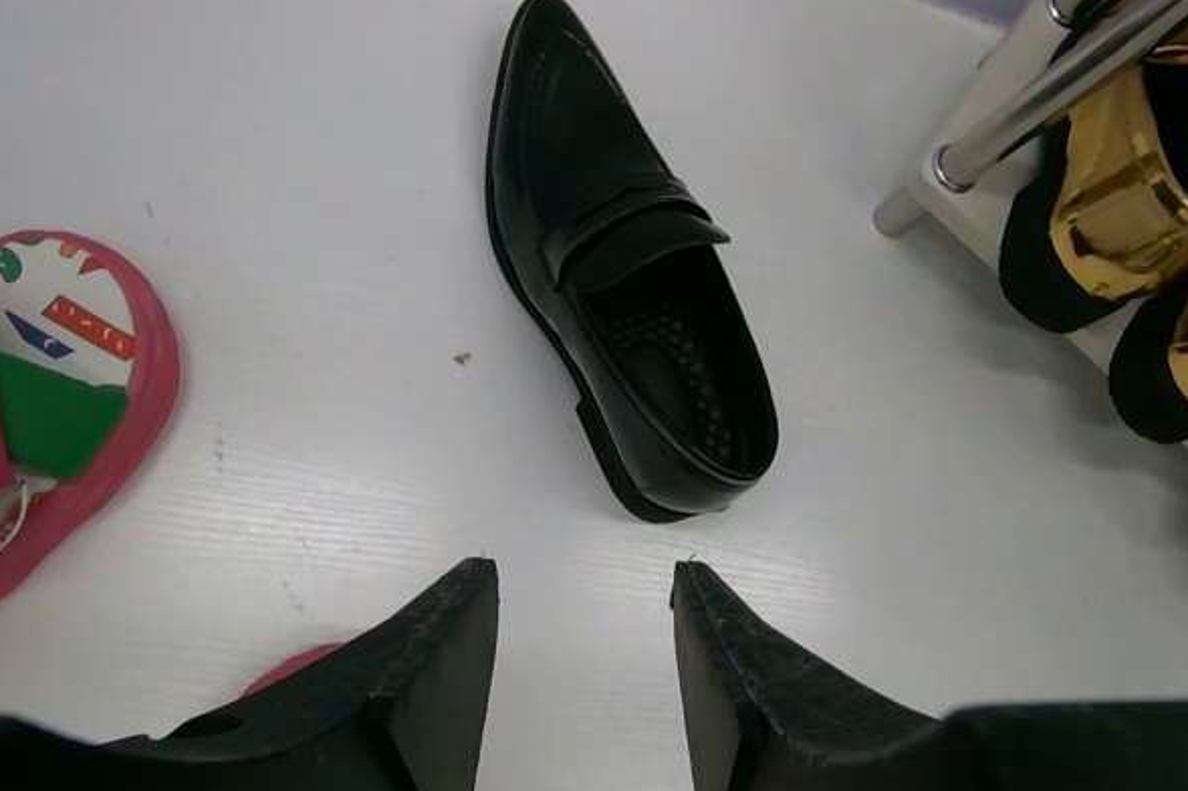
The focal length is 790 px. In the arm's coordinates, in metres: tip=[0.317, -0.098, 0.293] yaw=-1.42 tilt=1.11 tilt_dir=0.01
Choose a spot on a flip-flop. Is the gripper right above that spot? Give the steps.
Flip-flop: at (73, 346)
Where the gripper would land: (461, 620)
Error right in the picture ≈ -0.182 m
Error up in the picture ≈ 0.122 m
Picture right, in the arm's axes = (cos(yaw), sin(yaw)) = (cos(-1.42), sin(-1.42)) = (0.150, -0.989)
Picture up, in the arm's axes = (-sin(yaw), cos(yaw)) = (0.989, 0.150)
Move = error right × picture right + error up × picture up = -0.182 × (0.150, -0.989) + 0.122 × (0.989, 0.150) = (0.093, 0.198) m
New position = tip + move = (0.317, -0.098) + (0.093, 0.198) = (0.410, 0.100) m
Distance to move = √(0.093² + 0.198²) = 0.219 m
Lined up (within 0.02 m)? 0.219 ≥ 0.02, so no
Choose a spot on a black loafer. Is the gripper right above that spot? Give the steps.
Black loafer: at (602, 239)
Where the gripper would land: (461, 620)
Error right in the picture ≈ 0.054 m
Error up in the picture ≈ 0.180 m
Picture right, in the arm's axes = (cos(yaw), sin(yaw)) = (cos(-1.42), sin(-1.42)) = (0.150, -0.989)
Picture up, in the arm's axes = (-sin(yaw), cos(yaw)) = (0.989, 0.150)
Move = error right × picture right + error up × picture up = 0.054 × (0.150, -0.989) + 0.180 × (0.989, 0.150) = (0.186, -0.026) m
New position = tip + move = (0.317, -0.098) + (0.186, -0.026) = (0.503, -0.124) m
Distance to move = √(0.186² + (-0.026)²) = 0.188 m
Lined up (within 0.02 m)? 0.188 ≥ 0.02, so no
